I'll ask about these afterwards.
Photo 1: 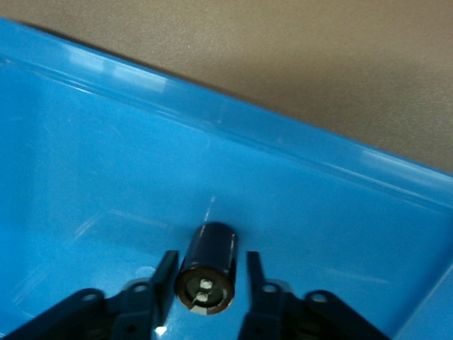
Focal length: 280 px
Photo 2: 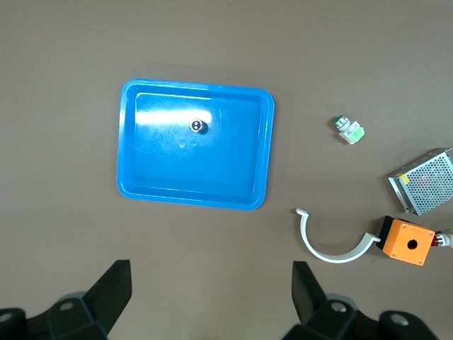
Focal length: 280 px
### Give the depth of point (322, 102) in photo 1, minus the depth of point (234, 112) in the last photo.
-47.5 centimeters

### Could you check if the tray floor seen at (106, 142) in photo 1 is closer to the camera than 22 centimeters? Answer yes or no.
yes

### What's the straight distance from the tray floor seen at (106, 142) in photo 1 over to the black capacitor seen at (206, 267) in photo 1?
8.9 centimeters

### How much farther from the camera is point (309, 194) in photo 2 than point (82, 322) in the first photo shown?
52.6 centimeters

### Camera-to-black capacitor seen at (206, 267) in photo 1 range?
12.9 centimeters

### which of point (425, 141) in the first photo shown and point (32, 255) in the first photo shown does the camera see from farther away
point (32, 255) in the first photo shown

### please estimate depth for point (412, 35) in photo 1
12.5 centimeters

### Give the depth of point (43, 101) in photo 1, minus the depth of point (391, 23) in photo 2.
-43.2 centimeters

